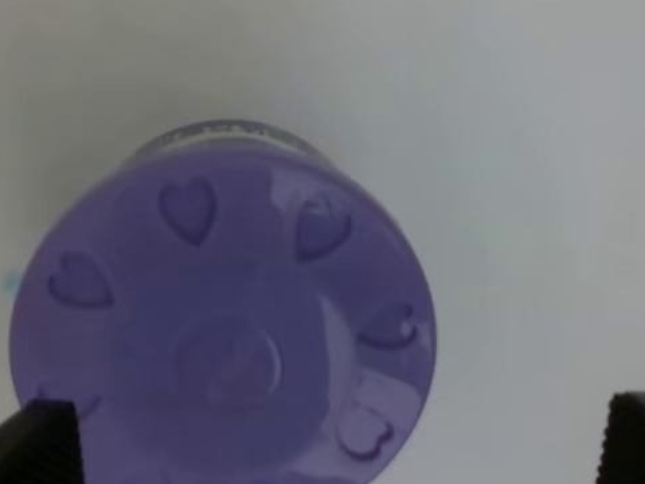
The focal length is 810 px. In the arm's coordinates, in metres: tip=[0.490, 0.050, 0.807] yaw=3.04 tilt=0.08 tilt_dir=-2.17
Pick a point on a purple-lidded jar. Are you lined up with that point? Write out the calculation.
Purple-lidded jar: at (225, 350)
Going straight down, the gripper lands at: (330, 380)
Gap right in the image ~ -0.018 m
Gap up in the image ~ 0.006 m
Image right, in the arm's axes = (cos(yaw), sin(yaw)) = (cos(3.04), sin(3.04)) = (-0.995, 0.101)
Image up, in the arm's axes = (-sin(yaw), cos(yaw)) = (-0.101, -0.995)
Move = gap right * image right + gap up * image up = -0.018 * (-0.995, 0.101) + 0.006 * (-0.101, -0.995) = (0.017, -0.008) m
Target = tip + move = (0.490, 0.050) + (0.017, -0.008) = (0.507, 0.042) m
Distance to move = sqrt(0.017**2 + (-0.008)**2) = 0.019 m
Lined up (within 0.02 m)? 0.019 < 0.02, so yes
